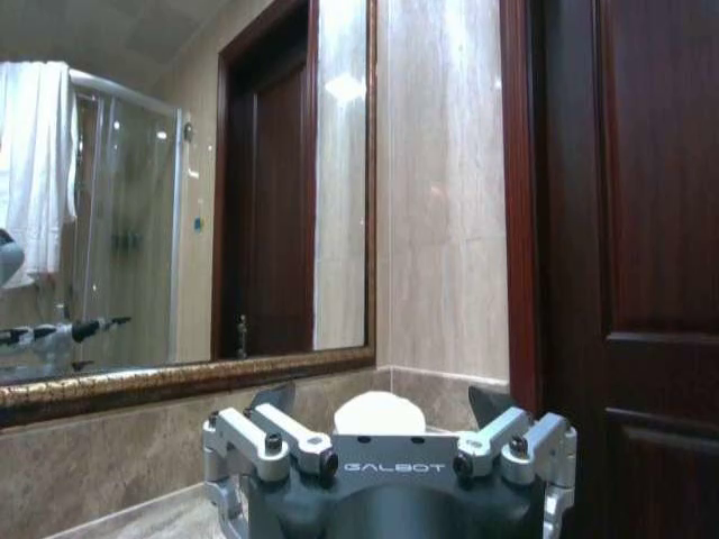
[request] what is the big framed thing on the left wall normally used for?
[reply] looking at your reflection
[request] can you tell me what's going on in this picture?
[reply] a robot gripper is in front of a stone-look counter in a bathroom, with a large framed mirror reflecting a glass shower and a dark wooden door on the right.
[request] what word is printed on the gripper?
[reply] galbot
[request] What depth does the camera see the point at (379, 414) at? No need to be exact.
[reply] 84 centimetres
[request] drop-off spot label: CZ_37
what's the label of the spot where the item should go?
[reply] CZ_37
